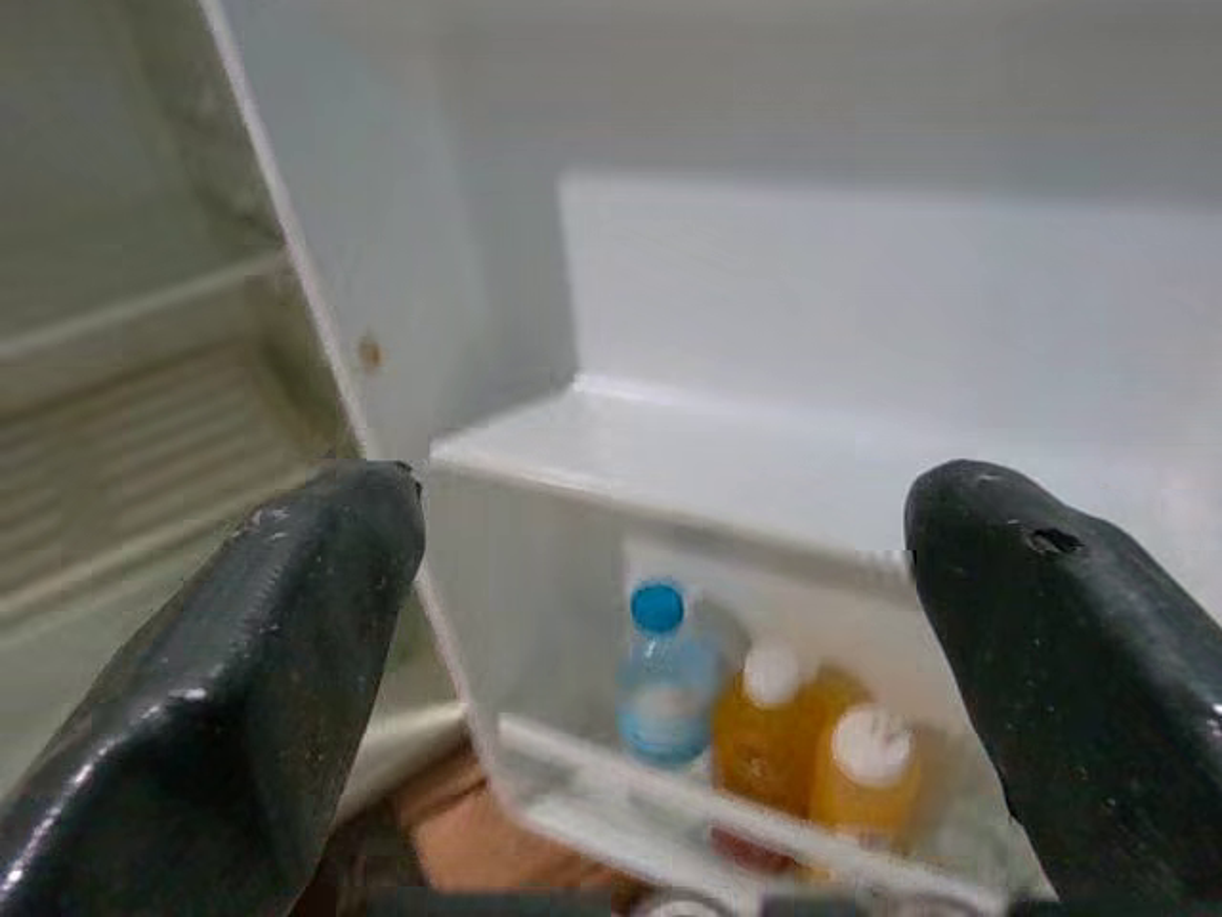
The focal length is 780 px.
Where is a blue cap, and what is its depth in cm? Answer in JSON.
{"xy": [655, 600], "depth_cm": 41.8}
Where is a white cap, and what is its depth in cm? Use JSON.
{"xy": [871, 740], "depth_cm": 38.9}
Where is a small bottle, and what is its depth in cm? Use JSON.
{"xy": [669, 669], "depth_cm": 42.6}
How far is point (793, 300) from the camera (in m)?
0.305
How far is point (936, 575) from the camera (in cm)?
9.5
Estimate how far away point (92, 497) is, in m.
0.507
